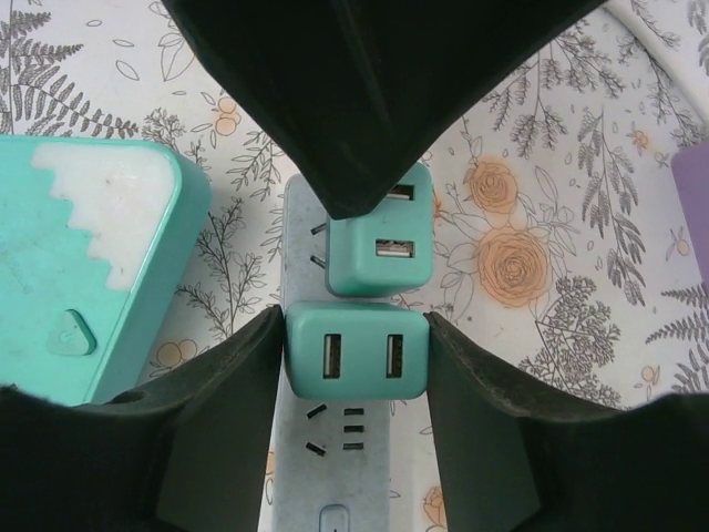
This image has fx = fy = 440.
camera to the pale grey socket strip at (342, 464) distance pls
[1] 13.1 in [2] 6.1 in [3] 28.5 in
[2]
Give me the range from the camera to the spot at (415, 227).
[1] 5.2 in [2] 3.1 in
[1]
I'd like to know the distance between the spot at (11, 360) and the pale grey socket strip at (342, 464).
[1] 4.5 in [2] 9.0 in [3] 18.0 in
[1]
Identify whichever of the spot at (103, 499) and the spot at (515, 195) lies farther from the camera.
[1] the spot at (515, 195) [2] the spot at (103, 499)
[1]
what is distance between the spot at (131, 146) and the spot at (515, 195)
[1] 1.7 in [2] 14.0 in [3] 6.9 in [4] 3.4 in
[3]
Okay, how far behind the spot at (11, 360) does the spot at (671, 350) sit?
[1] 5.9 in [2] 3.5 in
[2]
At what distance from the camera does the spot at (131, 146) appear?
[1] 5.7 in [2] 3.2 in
[1]
